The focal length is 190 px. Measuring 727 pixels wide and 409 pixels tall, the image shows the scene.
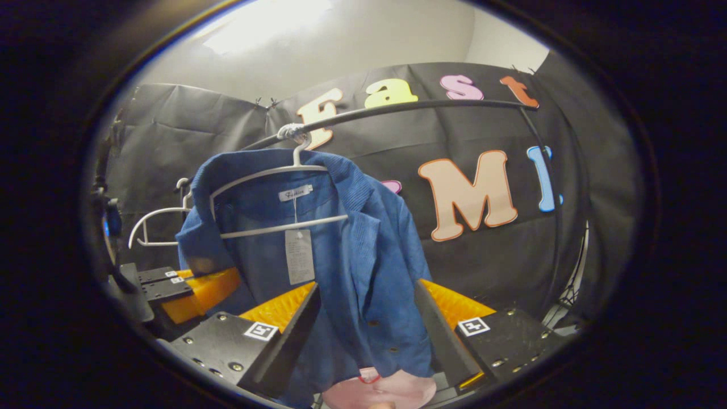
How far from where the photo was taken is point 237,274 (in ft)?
0.594

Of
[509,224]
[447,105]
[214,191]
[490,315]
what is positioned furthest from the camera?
[509,224]

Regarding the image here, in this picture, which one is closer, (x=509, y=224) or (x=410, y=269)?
(x=410, y=269)

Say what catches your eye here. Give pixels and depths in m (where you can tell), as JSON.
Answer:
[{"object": "white hanger", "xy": [297, 158]}, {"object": "black rail", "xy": [409, 108], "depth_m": 0.247}]

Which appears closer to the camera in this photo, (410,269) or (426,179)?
(410,269)

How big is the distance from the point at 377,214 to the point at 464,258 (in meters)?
0.453

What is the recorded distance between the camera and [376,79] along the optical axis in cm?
70.0

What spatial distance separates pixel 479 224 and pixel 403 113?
0.562 m

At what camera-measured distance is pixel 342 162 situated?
273 mm

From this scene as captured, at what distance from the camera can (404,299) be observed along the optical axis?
264 mm

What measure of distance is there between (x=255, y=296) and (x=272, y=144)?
28.2 cm

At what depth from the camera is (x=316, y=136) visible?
29.02 inches

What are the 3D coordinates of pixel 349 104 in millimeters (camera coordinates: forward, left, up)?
(715, 74, 556)

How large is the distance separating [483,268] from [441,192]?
34.8 centimetres

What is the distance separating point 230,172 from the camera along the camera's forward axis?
7.53 inches

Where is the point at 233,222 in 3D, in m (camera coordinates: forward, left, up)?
(0.207, 0.188, -0.021)

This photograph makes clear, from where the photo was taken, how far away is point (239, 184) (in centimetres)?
21.4

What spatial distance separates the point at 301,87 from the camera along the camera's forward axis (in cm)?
96.0
